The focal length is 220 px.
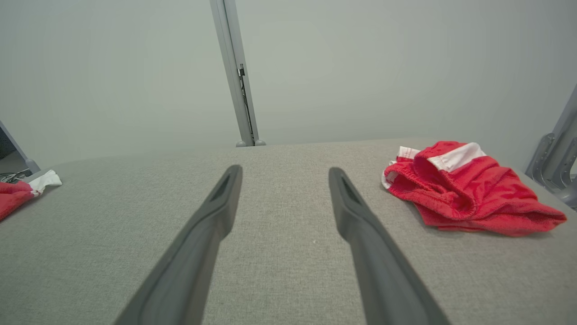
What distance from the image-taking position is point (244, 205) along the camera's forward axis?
1.013 feet

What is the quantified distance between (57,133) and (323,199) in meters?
1.092

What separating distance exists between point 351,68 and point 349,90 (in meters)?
0.065

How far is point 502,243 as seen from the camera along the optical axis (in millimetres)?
226

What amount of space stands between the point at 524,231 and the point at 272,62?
0.633 meters

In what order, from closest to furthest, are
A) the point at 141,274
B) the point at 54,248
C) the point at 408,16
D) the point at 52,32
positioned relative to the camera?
the point at 141,274 < the point at 54,248 < the point at 408,16 < the point at 52,32

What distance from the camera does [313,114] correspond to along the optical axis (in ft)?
2.351

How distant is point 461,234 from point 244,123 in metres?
0.657

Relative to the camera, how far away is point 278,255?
0.240 m

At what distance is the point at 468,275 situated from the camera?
0.669ft

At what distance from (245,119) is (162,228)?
20.37 inches

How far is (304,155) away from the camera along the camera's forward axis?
425 mm

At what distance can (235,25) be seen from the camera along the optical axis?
600mm

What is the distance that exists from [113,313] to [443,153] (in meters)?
0.415

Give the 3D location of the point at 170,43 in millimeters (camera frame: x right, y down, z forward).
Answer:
(-344, -342, 633)

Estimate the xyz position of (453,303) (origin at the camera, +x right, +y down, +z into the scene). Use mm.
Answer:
(148, 128, 185)

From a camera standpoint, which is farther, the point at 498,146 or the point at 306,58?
the point at 498,146

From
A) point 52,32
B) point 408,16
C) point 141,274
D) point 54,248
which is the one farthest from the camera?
point 52,32

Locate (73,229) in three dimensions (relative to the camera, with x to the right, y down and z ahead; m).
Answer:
(-0.311, 0.101, 0.305)

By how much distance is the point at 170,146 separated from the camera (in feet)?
2.691

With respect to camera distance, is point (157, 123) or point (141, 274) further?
point (157, 123)

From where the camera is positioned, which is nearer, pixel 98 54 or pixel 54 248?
pixel 54 248

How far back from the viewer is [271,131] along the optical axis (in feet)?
2.501
